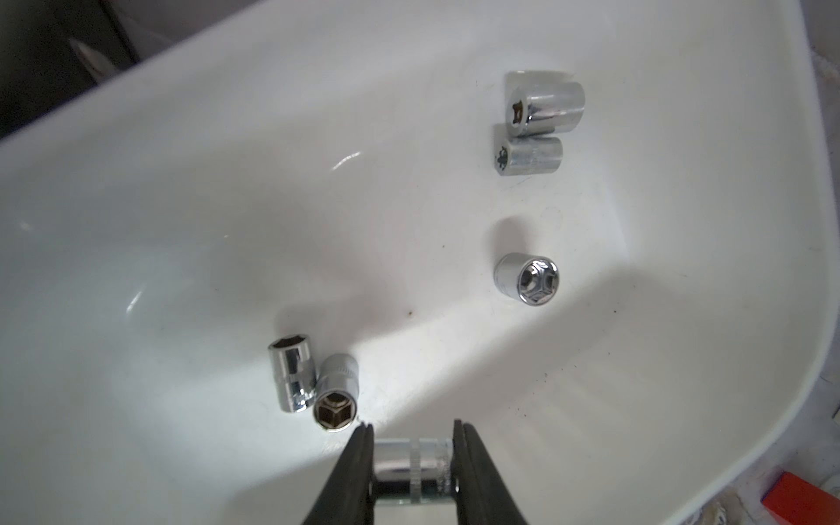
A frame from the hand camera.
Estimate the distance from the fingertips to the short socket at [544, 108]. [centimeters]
12.2
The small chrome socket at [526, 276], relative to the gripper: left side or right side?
right
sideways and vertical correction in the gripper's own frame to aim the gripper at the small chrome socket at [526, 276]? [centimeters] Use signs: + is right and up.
[4.4, 3.4]
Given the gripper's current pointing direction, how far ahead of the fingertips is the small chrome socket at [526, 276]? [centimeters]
4.3
